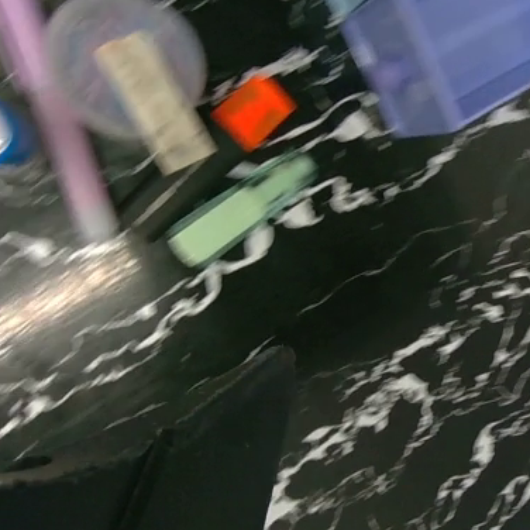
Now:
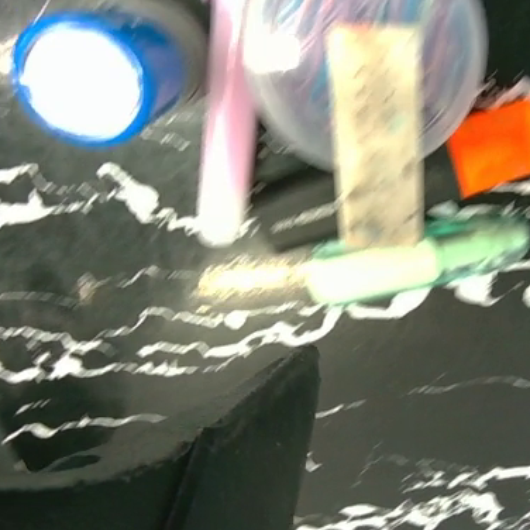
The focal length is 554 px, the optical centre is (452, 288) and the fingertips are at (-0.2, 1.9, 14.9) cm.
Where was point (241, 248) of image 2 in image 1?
[125, 255]
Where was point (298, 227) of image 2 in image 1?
[154, 213]
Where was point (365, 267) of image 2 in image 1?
[212, 222]
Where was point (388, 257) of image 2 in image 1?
[223, 209]
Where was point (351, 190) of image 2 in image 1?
[156, 131]
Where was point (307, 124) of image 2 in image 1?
[111, 116]
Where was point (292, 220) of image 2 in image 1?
[148, 210]
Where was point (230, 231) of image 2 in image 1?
[108, 231]
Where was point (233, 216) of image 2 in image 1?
[105, 219]
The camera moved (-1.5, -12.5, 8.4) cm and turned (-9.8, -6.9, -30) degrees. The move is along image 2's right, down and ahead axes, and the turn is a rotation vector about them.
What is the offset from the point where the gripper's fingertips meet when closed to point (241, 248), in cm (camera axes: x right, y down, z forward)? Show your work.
Same point in image 1: (125, 255)
Lens distortion: small
Without the rotation = (125, 255) rotated by (9.8, 6.9, 30) degrees = (276, 24)
Parallax in y = 24 − 248 = -224 px
Pixels from centre = 24 − 288 = -264 px
Depth = (focal length × move down − pixels from centre × move ahead) / parallax = (554 × (-12.5) − (-264) × 8.4) / (-224) = (-6925 − (-2217.6)) / (-224) = -4707.4 / (-224) = 21.0 cm
Right of the camera = (x − centre x) × depth / focal length = (241 − 452) × 21.0 / 554 = -8.0 cm
Down from the camera = (y − centre y) × depth / focal length = (248 − 288) × 21.0 / 554 = -1.5 cm
From the fingertips = (right, down, depth) − fingertips = (-8.0, -1.5, 21.0) − (-0.2, 1.9, 14.9) = (-7.8, -3.4, 6.1) cm
Between the fingers? no
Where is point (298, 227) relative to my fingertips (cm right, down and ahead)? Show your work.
Same point in image 1: (154, 213)
Lens distortion: small
Without the rotation = (154, 213) rotated by (9.8, 6.9, 30) degrees = (318, -2)
Parallax in y = -2 − 227 = -229 px
Pixels from centre = -2 − 288 = -290 px
Depth = (focal length × move down − pixels from centre × move ahead) / parallax = (554 × (-12.5) − (-290) × 8.4) / (-229) = (-6925 − (-2436)) / (-229) = -4489 / (-229) = 19.6 cm
Right of the camera = (x − centre x) × depth / focal length = (298 − 452) × 19.6 / 554 = -5.4 cm
Down from the camera = (y − centre y) × depth / focal length = (227 − 288) × 19.6 / 554 = -2.2 cm
From the fingertips = (right, down, depth) − fingertips = (-5.4, -2.2, 19.6) − (-0.2, 1.9, 14.9) = (-5.2, -4.1, 4.7) cm
Between the fingers? no
